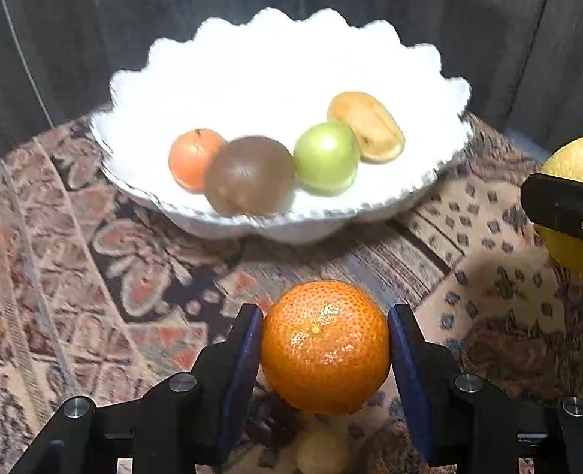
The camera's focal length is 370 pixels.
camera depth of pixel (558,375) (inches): 6.8
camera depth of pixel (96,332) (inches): 8.4
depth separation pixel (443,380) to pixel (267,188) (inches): 5.6
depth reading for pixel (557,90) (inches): 11.9
